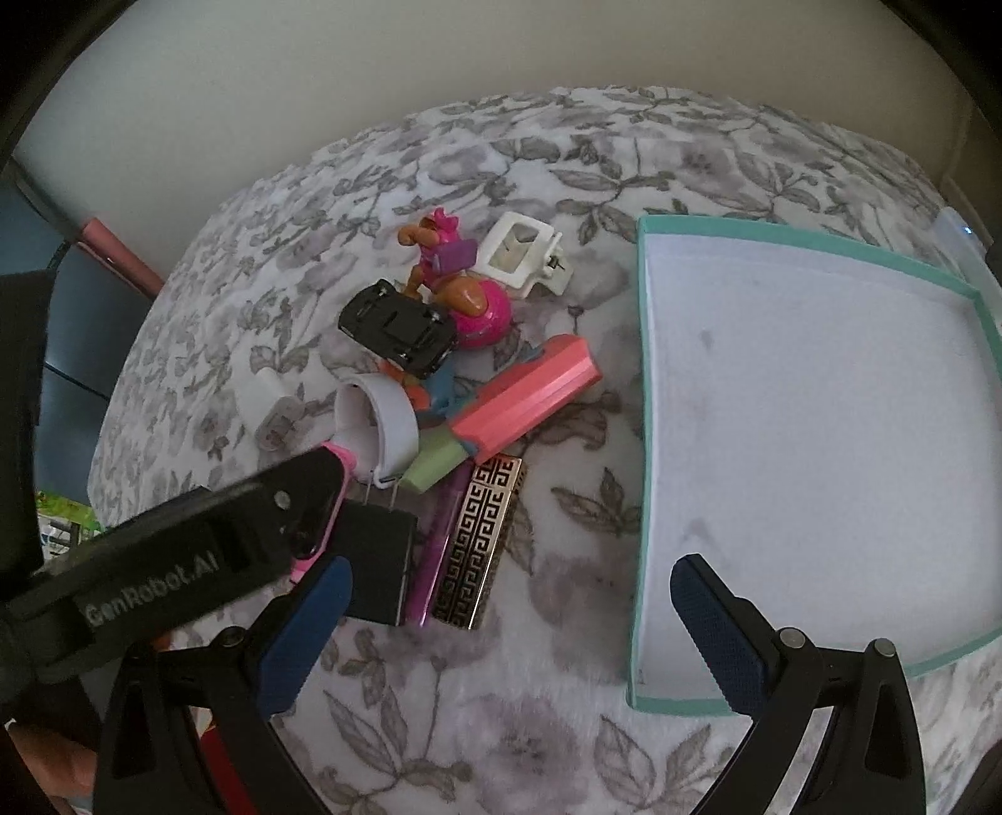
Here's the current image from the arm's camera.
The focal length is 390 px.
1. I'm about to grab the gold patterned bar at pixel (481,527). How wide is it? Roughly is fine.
2cm
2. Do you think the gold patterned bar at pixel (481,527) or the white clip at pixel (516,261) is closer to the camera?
the gold patterned bar
